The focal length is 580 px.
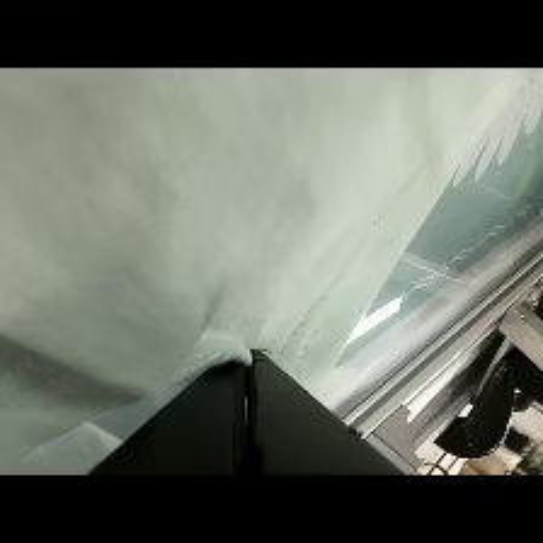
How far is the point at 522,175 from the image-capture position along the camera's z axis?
270 millimetres

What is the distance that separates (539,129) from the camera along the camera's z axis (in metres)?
0.25

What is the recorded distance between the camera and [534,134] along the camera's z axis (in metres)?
0.25

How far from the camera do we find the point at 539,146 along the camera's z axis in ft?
0.86
